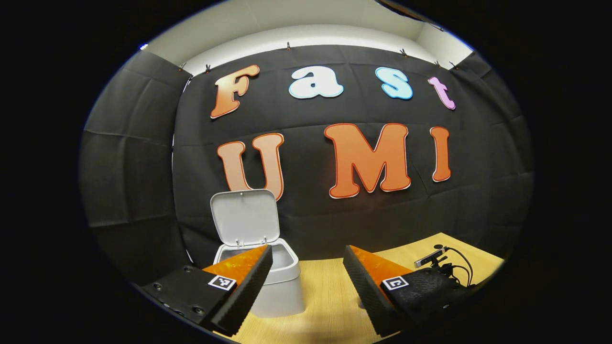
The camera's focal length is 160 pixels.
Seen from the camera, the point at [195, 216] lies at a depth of 0.61 m.
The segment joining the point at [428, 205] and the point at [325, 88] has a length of 0.85 m.
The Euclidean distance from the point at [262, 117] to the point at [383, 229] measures 0.82 m.
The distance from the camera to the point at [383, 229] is 0.64 m.
